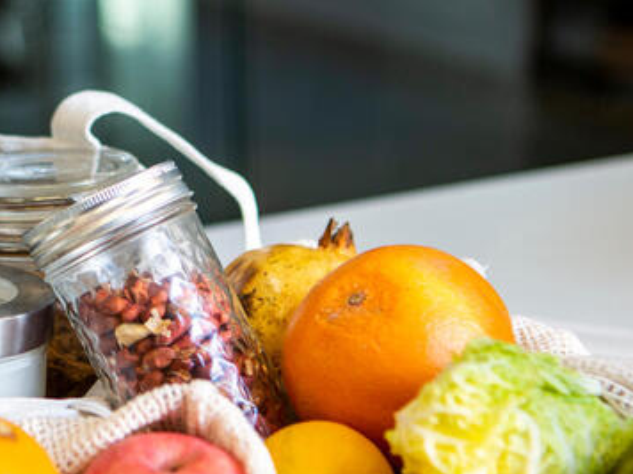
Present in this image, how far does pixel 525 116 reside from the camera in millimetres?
4238

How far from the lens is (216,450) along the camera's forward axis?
2.19 ft

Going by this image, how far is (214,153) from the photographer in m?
3.60

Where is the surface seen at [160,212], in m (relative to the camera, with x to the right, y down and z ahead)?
(-0.07, -0.01, 0.75)

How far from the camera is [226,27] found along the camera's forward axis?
3560mm

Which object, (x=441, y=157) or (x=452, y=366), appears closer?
(x=452, y=366)

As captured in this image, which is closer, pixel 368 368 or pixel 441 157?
pixel 368 368

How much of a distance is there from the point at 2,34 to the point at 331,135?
1.08 meters

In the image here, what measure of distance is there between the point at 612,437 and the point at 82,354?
30 cm

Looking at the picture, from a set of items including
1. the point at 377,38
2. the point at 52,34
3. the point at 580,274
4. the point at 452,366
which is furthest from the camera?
the point at 377,38

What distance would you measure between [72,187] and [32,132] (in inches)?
97.1

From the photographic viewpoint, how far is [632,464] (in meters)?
0.65

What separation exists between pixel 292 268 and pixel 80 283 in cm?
14

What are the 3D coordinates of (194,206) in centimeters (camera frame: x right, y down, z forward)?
(-6, -2, 80)

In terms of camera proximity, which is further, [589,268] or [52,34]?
[52,34]

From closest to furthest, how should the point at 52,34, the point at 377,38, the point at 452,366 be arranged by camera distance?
the point at 452,366
the point at 52,34
the point at 377,38

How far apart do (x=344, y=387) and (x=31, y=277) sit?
0.58 ft

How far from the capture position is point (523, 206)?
1.49 meters

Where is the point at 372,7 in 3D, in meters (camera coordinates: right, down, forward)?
(0.14, -0.57, 3.91)

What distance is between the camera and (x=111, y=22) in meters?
3.36

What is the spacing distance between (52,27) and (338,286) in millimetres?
2650

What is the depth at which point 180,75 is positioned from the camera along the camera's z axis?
352 cm

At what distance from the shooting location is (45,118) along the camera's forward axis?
3.35 meters
